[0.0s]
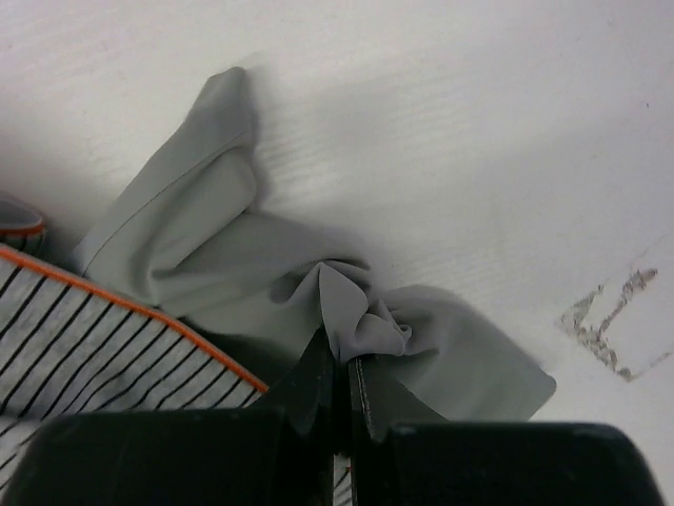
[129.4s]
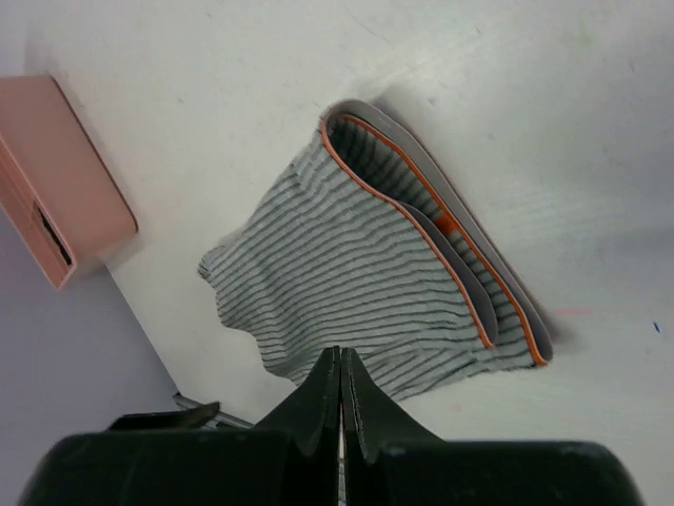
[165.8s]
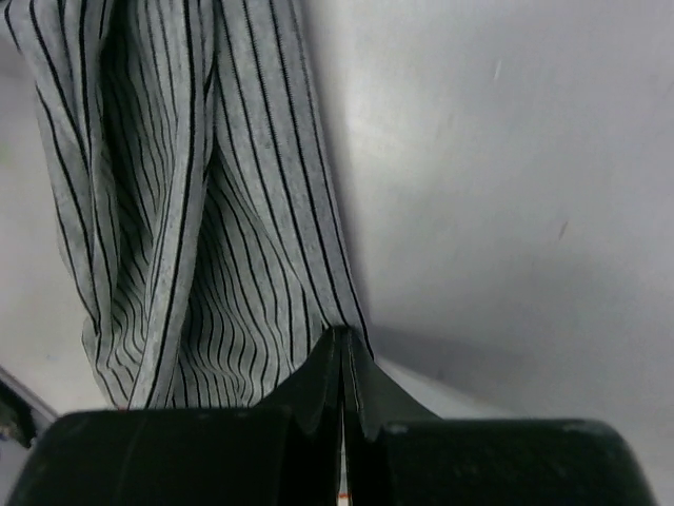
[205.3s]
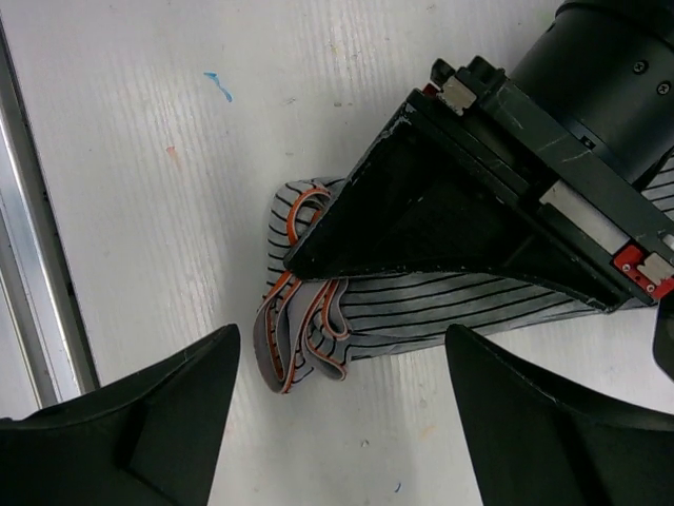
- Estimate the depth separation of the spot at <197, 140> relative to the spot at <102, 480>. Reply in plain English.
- The gap is 115mm.
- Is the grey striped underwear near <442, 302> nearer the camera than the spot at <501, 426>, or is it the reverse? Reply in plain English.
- The spot at <501, 426> is closest.
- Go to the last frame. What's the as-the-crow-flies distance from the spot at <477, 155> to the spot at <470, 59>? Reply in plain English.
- Close to 98mm.
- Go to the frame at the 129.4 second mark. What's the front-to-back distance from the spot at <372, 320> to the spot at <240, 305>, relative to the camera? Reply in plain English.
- Roughly 92mm.
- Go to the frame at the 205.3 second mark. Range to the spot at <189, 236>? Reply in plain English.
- Approximately 189mm.
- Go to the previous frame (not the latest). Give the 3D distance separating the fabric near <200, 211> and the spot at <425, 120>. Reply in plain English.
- Roughly 78mm.
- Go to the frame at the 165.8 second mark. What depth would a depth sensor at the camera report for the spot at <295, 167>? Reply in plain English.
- It's about 120mm away.
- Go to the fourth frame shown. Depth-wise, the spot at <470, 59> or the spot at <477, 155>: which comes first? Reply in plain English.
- Pretty sure it's the spot at <477, 155>.
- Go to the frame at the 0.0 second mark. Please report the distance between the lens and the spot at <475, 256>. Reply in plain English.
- The depth is 157mm.
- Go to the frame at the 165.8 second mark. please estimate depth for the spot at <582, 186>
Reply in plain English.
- 97mm, roughly.
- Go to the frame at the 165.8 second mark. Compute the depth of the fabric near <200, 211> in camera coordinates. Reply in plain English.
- It's roughly 137mm from the lens.
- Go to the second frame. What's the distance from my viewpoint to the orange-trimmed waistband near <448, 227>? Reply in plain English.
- The depth is 206mm.
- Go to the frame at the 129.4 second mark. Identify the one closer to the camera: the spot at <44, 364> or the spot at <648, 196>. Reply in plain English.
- The spot at <648, 196>, it seems.
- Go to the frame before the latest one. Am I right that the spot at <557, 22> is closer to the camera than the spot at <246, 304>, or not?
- Yes.
